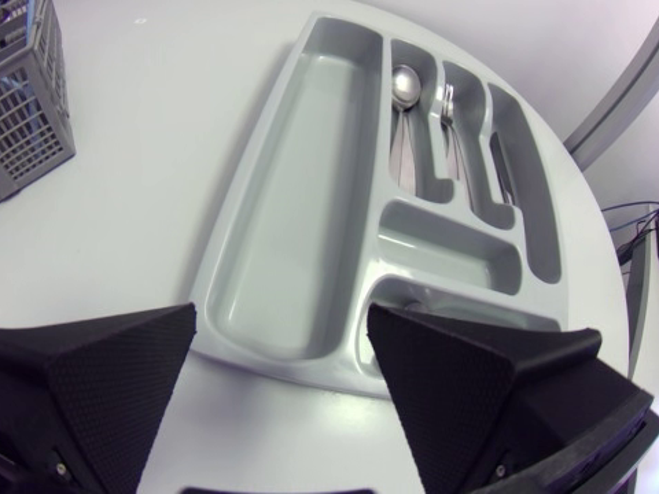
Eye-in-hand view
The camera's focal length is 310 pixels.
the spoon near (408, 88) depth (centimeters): 30.8
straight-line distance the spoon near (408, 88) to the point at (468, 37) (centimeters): 39.9
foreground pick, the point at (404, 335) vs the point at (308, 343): point at (404, 335)
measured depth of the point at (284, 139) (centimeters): 25.0
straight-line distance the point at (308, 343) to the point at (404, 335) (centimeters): 11.4
